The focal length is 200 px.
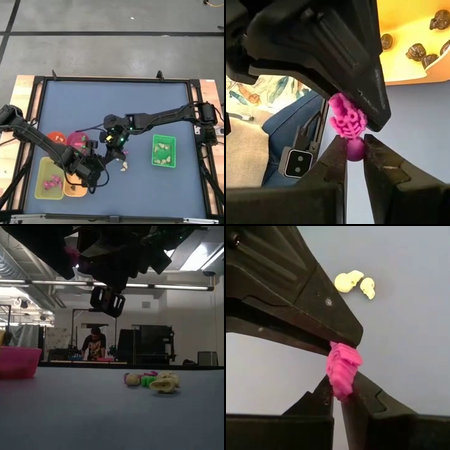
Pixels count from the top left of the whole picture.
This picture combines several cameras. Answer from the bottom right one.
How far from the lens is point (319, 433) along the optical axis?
3.5cm

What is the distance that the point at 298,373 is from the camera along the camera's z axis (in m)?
0.24

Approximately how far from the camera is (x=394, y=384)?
221 mm

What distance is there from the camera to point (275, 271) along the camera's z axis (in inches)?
2.94

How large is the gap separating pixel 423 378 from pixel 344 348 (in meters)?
0.15

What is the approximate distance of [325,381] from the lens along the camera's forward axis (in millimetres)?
86

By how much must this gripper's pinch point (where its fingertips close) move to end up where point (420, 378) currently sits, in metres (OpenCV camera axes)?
(0.088, 0.021, 0.108)

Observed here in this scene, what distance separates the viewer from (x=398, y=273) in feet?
0.80

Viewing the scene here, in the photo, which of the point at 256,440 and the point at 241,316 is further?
the point at 241,316

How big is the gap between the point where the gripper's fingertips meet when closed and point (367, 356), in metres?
0.13

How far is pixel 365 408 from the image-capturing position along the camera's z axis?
0.06 m

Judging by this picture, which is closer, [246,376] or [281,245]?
[281,245]

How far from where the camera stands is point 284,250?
80mm

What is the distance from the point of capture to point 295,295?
0.08 meters

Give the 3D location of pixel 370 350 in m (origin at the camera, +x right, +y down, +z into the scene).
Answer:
(0.035, 0.014, 0.232)

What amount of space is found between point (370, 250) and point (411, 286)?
69mm

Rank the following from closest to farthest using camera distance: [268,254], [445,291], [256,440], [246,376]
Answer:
[256,440] < [268,254] < [445,291] < [246,376]

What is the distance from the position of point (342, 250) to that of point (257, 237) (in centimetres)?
20.8

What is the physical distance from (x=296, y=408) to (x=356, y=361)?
0.134 ft

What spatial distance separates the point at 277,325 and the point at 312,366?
15.4 cm

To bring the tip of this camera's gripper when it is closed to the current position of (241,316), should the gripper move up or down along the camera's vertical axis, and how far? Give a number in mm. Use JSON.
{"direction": "up", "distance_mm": 30}

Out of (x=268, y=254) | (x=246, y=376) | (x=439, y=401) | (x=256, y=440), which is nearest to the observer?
(x=256, y=440)

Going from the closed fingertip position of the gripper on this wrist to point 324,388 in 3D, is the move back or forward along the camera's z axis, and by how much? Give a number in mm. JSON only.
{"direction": "back", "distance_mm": 32}

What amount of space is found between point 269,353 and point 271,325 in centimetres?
17.6

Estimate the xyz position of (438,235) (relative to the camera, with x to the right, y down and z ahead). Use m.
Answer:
(0.112, -0.117, 0.245)

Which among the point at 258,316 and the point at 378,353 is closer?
the point at 258,316

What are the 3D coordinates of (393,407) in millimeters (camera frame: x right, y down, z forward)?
(17, 22, 66)
